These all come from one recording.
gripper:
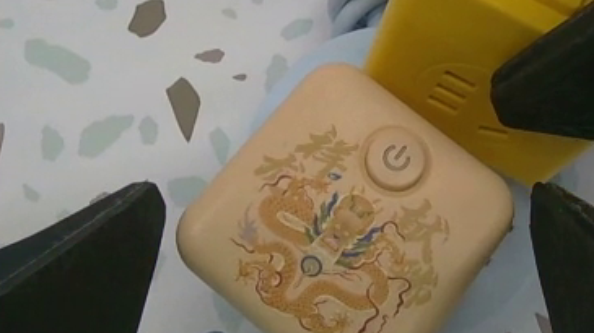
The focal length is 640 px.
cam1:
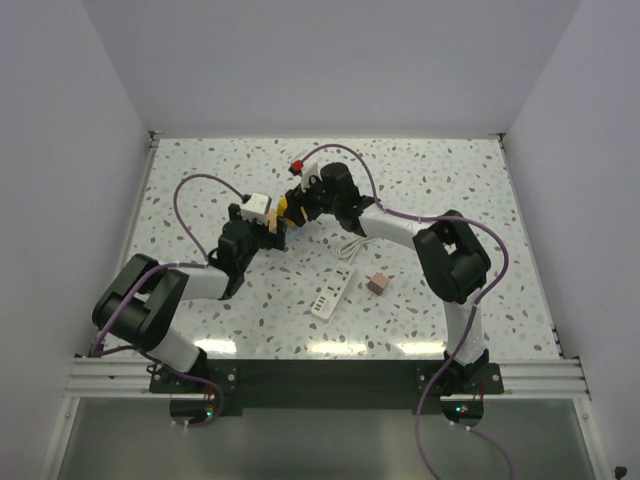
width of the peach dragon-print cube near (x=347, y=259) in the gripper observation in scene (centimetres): 5.5
